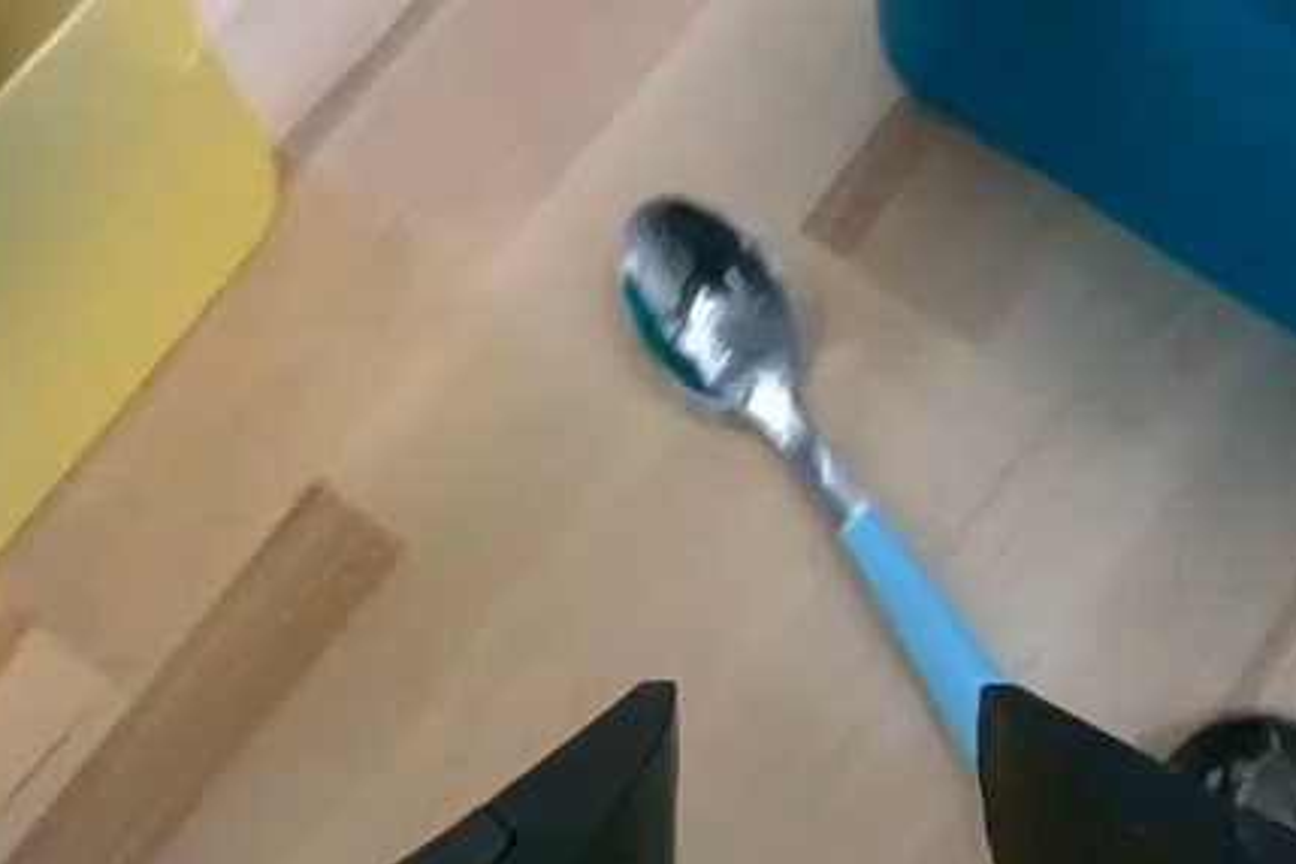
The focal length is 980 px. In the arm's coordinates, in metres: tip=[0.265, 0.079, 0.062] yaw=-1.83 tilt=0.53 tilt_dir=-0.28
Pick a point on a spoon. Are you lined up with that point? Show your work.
Spoon: pixel (711, 312)
Going straight down, the gripper lands at: (796, 729)
Error right in the image ≈ -0.015 m
Error up in the image ≈ 0.076 m
Image right, in the arm's axes = (cos(yaw), sin(yaw)) = (cos(-1.83), sin(-1.83)) = (-0.256, -0.967)
Image up, in the arm's axes = (-sin(yaw), cos(yaw)) = (0.967, -0.256)
Move = error right × image right + error up × image up = -0.015 × (-0.256, -0.967) + 0.076 × (0.967, -0.256) = (0.077, -0.005) m
New position = tip + move = (0.265, 0.079) + (0.077, -0.005) = (0.342, 0.074) m
Distance to move = √(0.077² + (-0.005)²) = 0.077 m
Lined up (within 0.02 m)? 0.077 ≥ 0.02, so no
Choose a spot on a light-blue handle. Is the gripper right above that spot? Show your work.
Light-blue handle: pixel (938, 644)
Going straight down, the gripper lands at: (796, 729)
Error right in the image ≈ 0.025 m
Error up in the image ≈ 0.014 m
Image right, in the arm's axes = (cos(yaw), sin(yaw)) = (cos(-1.83), sin(-1.83)) = (-0.256, -0.967)
Image up, in the arm's axes = (-sin(yaw), cos(yaw)) = (0.967, -0.256)
Move = error right × image right + error up × image up = 0.025 × (-0.256, -0.967) + 0.014 × (0.967, -0.256) = (0.007, -0.028) m
New position = tip + move = (0.265, 0.079) + (0.007, -0.028) = (0.272, 0.051) m
Distance to move = √(0.007² + (-0.028)²) = 0.029 m
Lined up (within 0.02 m)? 0.029 ≥ 0.02, so no
